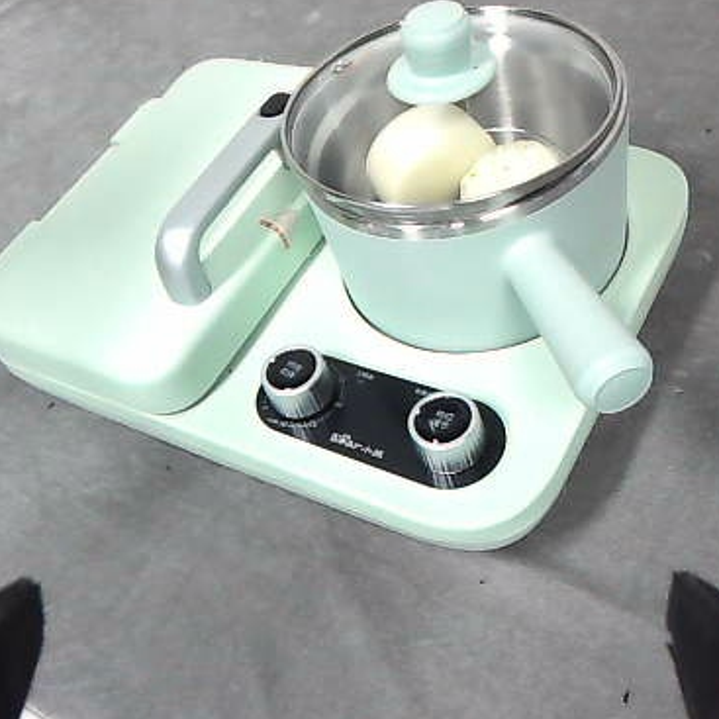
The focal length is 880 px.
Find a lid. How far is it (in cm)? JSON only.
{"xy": [531, 77], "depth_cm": 43.6}
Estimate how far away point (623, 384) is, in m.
0.34
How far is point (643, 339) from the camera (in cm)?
48.3
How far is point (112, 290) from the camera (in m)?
0.48
